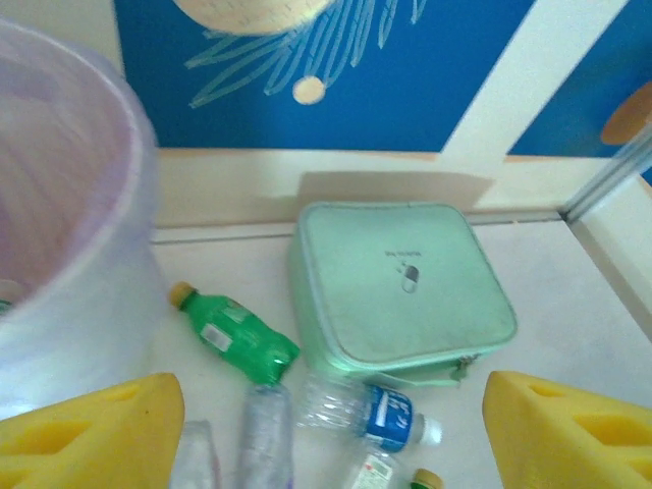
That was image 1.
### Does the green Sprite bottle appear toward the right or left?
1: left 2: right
1

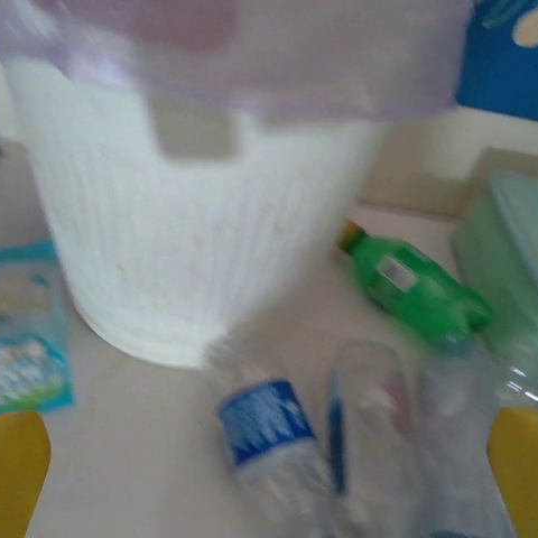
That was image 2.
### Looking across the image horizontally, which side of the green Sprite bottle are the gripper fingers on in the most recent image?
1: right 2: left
2

